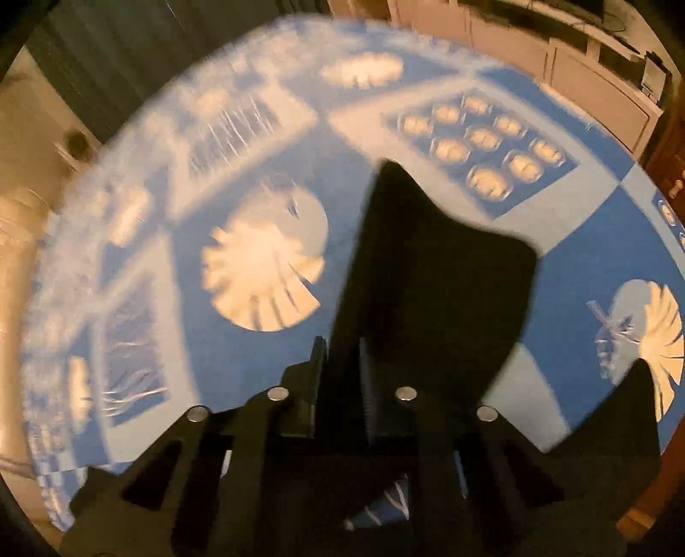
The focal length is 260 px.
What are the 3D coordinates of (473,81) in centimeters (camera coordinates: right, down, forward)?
(16.5, -24.7, 23.4)

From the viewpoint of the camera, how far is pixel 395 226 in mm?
176

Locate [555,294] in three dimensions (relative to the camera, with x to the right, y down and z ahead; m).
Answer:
(0.143, 0.012, 0.134)

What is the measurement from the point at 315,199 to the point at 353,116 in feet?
0.389

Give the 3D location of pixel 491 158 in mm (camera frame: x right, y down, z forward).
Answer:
(129, -102, 185)

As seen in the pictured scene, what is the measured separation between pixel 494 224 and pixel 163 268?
0.320 metres

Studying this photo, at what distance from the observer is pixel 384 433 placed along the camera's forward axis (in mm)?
64

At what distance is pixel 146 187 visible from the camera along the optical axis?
352 mm

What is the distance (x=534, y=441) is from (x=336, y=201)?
0.744 ft

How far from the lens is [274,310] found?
0.185 metres

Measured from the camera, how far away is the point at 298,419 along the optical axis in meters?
0.070

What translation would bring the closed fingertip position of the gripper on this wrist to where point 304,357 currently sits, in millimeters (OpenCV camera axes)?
(-26, 16, 37)

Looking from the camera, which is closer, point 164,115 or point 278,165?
point 278,165

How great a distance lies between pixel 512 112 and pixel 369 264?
0.792 ft

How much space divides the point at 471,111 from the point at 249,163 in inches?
9.80

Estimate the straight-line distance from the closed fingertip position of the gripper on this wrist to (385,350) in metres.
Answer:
0.030

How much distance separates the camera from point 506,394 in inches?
4.85

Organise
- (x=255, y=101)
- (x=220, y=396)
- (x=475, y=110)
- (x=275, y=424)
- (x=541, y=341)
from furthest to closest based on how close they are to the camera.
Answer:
(x=255, y=101) > (x=475, y=110) > (x=220, y=396) > (x=541, y=341) > (x=275, y=424)

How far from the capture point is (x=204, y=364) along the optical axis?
0.606 ft

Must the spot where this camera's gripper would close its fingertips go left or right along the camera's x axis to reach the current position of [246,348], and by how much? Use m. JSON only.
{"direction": "left", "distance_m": 0.071}

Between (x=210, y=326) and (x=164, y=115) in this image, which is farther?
(x=164, y=115)

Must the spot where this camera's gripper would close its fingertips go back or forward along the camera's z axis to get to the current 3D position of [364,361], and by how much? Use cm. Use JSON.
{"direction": "back", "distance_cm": 2.7}

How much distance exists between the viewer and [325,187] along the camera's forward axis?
215 millimetres

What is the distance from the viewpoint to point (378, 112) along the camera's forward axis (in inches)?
9.45

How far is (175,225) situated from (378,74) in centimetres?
32.9

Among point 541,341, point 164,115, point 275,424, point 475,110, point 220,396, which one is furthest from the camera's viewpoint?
point 164,115

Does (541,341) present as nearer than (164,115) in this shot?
Yes
